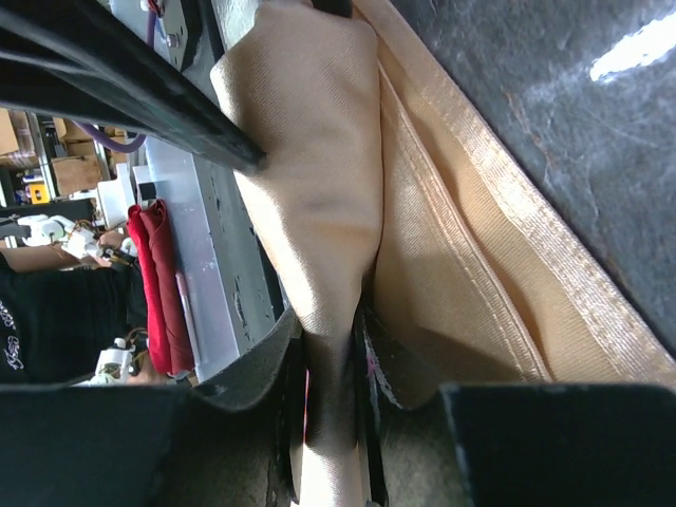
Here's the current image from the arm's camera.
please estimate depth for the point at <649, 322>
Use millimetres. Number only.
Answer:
68
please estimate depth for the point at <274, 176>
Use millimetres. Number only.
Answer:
105
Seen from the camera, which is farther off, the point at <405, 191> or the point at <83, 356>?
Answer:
point at <83, 356>
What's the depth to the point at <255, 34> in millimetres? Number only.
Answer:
97
